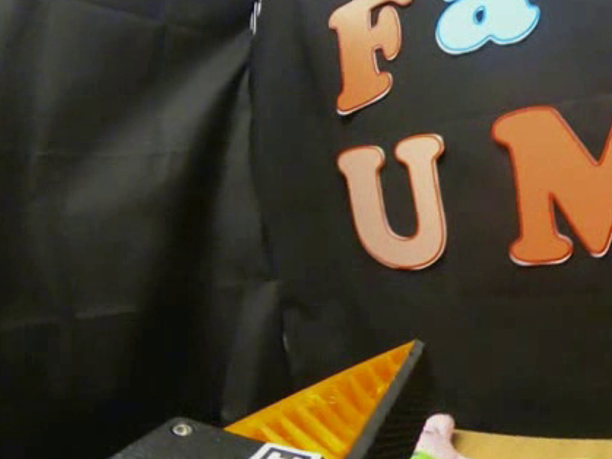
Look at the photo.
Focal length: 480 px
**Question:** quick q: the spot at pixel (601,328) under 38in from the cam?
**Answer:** Yep

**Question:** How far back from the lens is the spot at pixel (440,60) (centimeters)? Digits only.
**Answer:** 101

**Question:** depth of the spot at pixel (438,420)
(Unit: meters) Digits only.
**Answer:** 0.88

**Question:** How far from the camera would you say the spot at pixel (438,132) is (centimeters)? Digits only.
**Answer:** 102

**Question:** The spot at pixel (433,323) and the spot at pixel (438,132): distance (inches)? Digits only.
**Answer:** 20

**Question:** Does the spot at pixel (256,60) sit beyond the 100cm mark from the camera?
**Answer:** Yep

